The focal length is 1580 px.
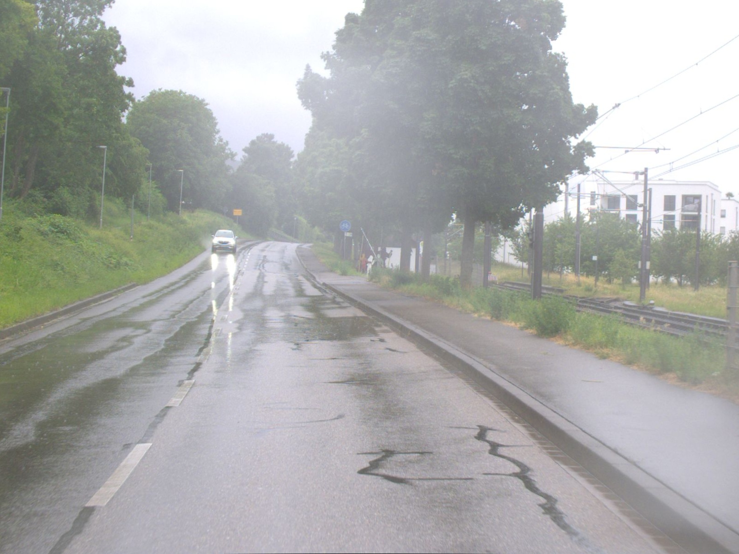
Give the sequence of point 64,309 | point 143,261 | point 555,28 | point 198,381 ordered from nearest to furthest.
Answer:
point 198,381 → point 64,309 → point 555,28 → point 143,261

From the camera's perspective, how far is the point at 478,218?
151 ft

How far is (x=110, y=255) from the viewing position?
186 feet

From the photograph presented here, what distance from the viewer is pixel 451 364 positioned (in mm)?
21662

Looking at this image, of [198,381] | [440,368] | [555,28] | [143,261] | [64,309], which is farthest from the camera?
[143,261]

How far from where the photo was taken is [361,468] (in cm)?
1114

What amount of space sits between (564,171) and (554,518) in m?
34.2

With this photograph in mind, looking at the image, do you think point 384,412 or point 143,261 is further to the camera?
point 143,261

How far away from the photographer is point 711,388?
631 inches

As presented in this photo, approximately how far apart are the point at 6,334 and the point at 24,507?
16192 mm

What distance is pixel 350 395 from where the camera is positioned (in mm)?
16657

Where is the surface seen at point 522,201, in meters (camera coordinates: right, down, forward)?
(4.18, -2.05, 43.41)

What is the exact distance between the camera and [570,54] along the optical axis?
4430 cm

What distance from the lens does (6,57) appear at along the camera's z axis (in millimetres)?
44454

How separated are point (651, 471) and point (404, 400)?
6381mm

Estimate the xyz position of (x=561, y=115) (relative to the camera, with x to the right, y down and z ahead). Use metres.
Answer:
(5.14, -4.30, 42.49)

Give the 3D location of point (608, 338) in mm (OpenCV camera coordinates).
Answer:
(3346, 848, 22138)

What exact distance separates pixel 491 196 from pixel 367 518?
34.5m

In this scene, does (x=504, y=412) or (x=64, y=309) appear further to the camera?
(x=64, y=309)

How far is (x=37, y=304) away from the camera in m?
30.5

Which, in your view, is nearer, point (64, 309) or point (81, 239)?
point (64, 309)

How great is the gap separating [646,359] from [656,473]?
9267mm

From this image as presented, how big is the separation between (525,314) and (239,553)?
2334cm
